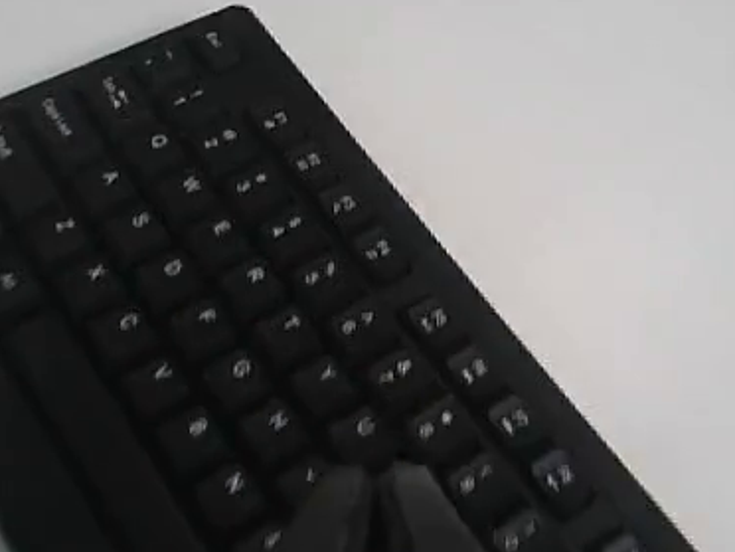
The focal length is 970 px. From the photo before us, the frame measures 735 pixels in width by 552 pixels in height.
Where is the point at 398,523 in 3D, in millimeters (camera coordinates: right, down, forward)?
(3, 25, 97)

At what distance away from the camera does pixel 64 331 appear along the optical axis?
10.31 inches

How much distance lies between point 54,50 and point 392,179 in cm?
12.3

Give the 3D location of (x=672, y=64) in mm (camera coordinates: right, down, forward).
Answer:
(115, -80, 374)

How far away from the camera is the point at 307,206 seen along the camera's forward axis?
29.3cm

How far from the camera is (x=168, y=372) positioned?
25.8 cm

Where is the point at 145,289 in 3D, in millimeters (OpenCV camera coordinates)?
(-62, 4, 270)

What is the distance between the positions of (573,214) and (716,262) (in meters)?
0.050

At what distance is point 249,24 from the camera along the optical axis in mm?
327

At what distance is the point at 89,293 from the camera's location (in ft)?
0.877

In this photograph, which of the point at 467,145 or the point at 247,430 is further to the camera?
the point at 467,145

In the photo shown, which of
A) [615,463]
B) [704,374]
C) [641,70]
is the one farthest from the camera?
[641,70]

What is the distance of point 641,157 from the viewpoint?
348 millimetres

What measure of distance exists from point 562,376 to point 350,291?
7.2 cm

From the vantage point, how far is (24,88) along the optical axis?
30.7 cm

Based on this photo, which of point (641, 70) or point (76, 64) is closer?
point (76, 64)

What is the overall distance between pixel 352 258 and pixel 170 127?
7.1 cm

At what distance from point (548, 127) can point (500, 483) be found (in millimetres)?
147

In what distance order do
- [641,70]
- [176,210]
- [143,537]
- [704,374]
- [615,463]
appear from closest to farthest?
[143,537] < [615,463] < [176,210] < [704,374] < [641,70]

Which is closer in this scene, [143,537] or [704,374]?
[143,537]

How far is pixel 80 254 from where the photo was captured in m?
0.275

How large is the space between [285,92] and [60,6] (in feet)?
0.308

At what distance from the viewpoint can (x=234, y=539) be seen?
0.238 meters
